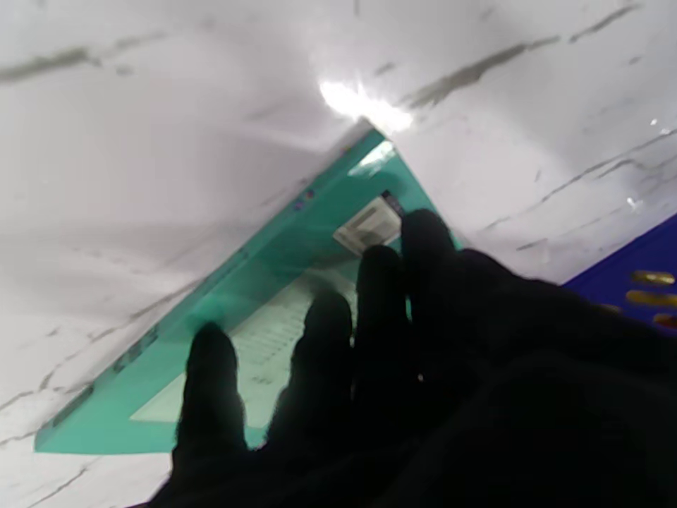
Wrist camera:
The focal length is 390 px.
Input: In three-dimensional space, how far apart are the point at (78, 250) and the point at (635, 420)?
Output: The actual distance between the point at (78, 250) and the point at (635, 420) is close to 12 cm.
Input: Roughly how far is the point at (233, 186) from the point at (431, 20) in the actual scene?
Output: A string stretched from the point at (233, 186) to the point at (431, 20) would measure 8 cm.
Input: depth from camera for the point at (468, 90)
Output: Relative to the camera, the point at (468, 90) sits at a depth of 15 cm.
Input: Please tell me the depth of the point at (431, 20) as seen from the camera.
Output: The camera is separated from the point at (431, 20) by 12 cm.
